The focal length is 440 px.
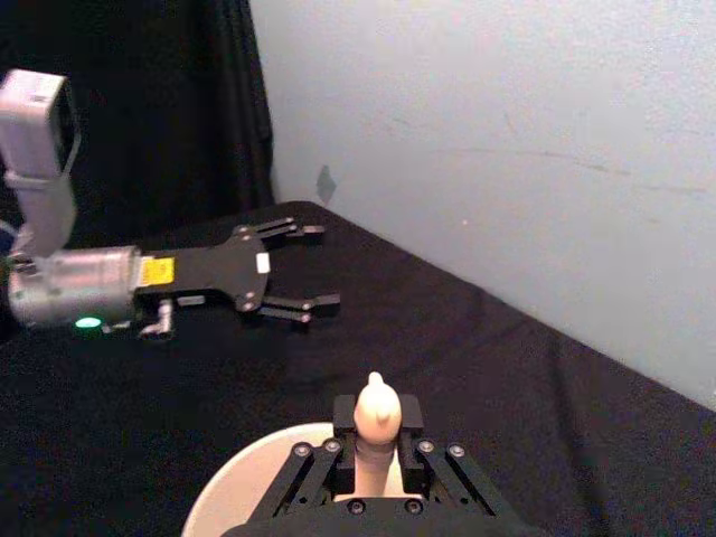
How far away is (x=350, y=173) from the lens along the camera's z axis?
71.4 cm

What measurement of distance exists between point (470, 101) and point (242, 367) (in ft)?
1.209

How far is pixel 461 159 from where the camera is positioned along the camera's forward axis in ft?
1.681

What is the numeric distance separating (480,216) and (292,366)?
273 millimetres

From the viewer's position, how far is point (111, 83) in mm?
772

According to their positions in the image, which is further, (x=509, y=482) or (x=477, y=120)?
(x=477, y=120)

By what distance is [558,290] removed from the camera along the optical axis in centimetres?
45.6

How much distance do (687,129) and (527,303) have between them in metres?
0.230

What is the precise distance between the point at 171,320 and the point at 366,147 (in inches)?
17.06

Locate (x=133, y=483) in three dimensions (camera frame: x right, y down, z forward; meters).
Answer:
(-0.163, 0.158, 0.320)

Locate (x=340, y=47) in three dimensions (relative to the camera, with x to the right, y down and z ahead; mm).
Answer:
(-22, -321, 635)

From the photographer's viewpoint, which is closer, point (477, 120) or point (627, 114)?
point (627, 114)

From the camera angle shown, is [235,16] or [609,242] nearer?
[609,242]

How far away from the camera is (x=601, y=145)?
1.238ft

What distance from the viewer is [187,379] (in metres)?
0.420

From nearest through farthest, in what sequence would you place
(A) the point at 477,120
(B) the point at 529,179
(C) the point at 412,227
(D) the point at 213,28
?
(B) the point at 529,179, (A) the point at 477,120, (C) the point at 412,227, (D) the point at 213,28

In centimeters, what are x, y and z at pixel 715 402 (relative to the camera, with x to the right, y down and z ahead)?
(29.9, 11.1, 36.4)

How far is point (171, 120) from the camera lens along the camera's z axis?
0.846 meters

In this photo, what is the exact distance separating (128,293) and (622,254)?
0.406m

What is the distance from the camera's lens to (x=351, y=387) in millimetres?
402

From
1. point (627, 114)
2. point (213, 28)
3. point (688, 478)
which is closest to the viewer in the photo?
point (688, 478)

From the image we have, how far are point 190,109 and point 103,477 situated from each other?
72.3cm

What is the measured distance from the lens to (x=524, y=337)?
45.2 centimetres
